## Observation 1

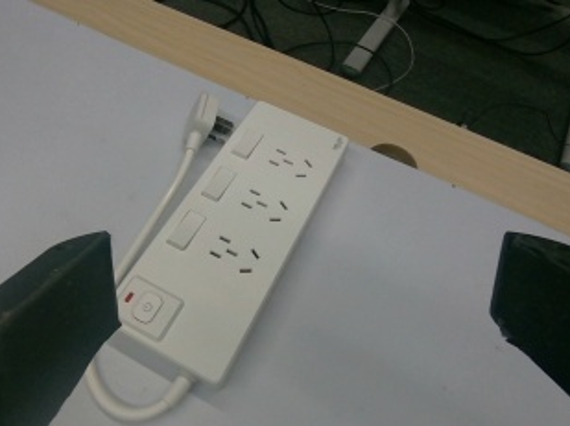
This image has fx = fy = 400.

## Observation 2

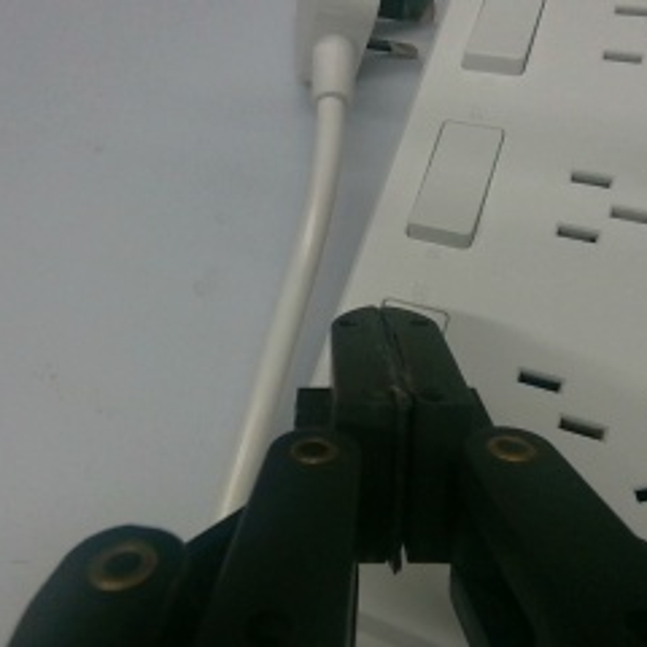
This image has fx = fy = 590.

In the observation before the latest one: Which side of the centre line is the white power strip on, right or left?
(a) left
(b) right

(a) left

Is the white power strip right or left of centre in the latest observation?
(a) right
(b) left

(a) right

